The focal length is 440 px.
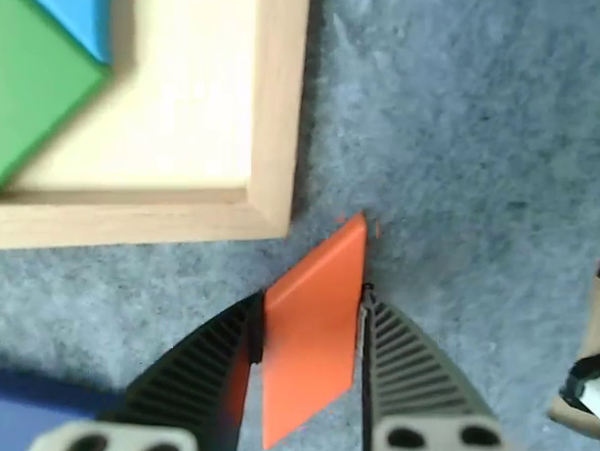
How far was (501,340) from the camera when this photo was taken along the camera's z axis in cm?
14.9

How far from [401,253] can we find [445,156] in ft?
0.10

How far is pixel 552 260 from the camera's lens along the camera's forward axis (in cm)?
13.8

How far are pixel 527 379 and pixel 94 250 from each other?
151 millimetres

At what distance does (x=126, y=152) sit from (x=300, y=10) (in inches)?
1.82

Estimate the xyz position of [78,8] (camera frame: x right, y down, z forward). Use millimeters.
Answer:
(-38, -37, 75)

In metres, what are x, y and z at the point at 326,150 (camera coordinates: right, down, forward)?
(0.006, -0.018, 0.107)

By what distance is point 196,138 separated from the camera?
97 mm

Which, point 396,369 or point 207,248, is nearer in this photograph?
point 396,369

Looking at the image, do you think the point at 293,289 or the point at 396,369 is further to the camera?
the point at 293,289

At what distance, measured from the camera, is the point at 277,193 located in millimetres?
101

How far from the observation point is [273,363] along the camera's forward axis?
12.1 centimetres

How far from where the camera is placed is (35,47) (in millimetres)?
76

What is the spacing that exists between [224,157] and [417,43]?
50 millimetres

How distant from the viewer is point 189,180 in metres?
0.10

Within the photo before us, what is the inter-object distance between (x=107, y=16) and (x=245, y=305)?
0.07m

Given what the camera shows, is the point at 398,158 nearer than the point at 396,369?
No

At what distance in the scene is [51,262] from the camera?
10.4cm

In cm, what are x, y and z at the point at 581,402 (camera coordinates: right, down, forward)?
(11.0, 6.9, 17.3)

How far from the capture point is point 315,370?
4.88 inches
